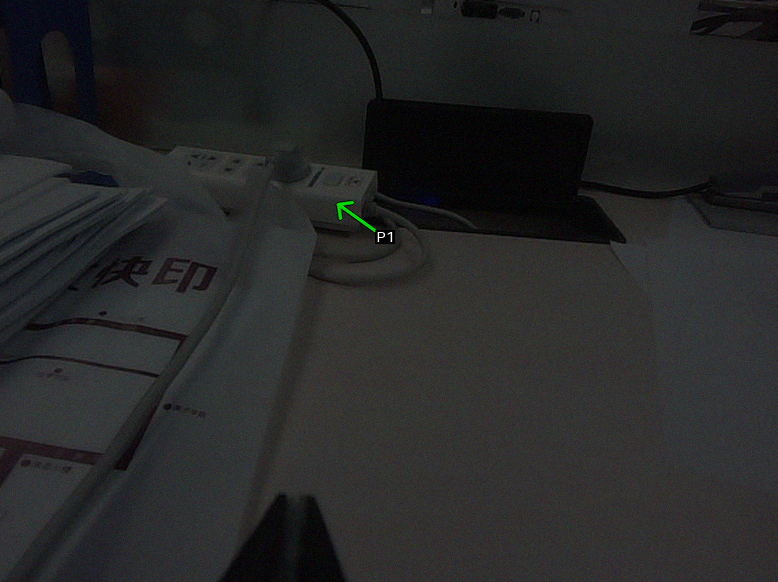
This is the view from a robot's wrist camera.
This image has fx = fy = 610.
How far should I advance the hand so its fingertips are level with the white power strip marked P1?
40.0 centimetres
